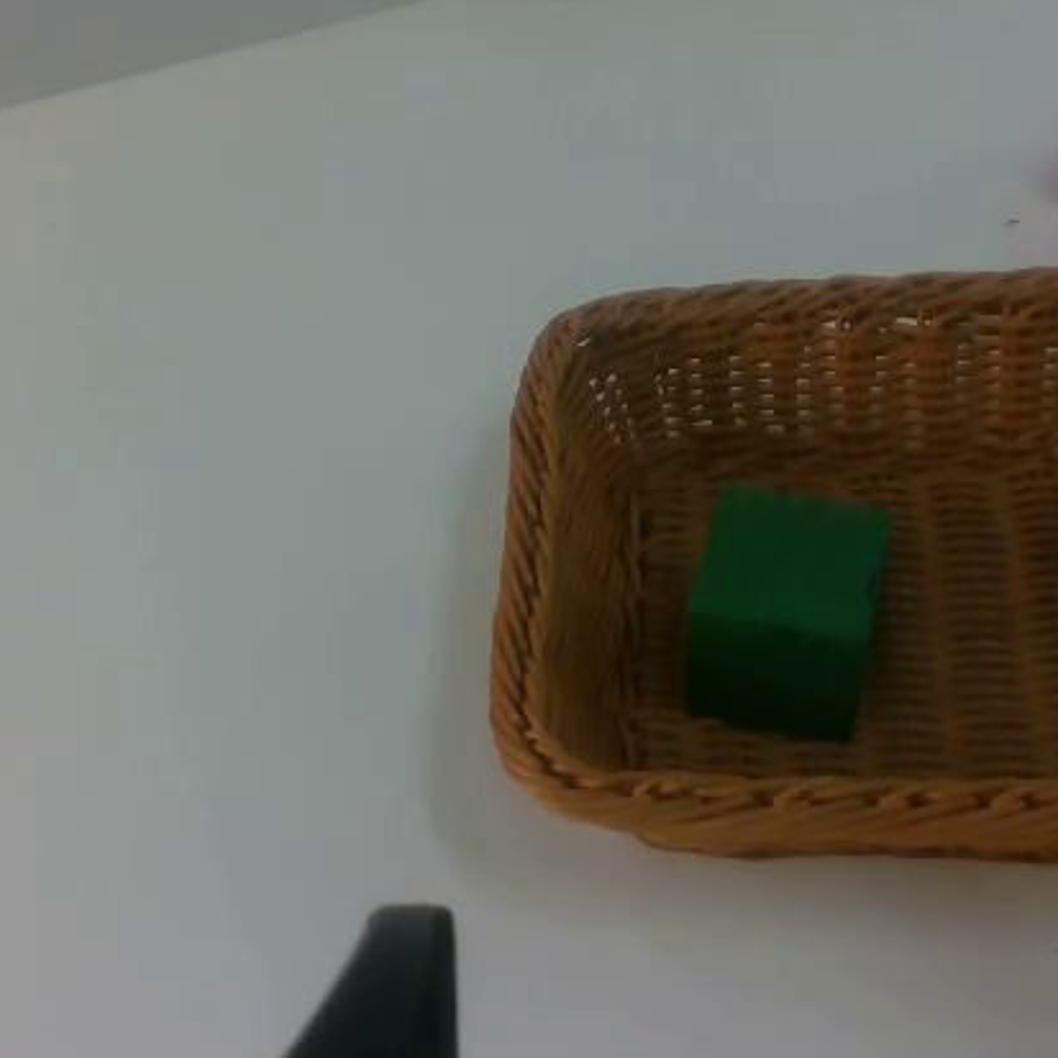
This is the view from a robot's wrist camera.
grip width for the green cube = 5.0 cm.
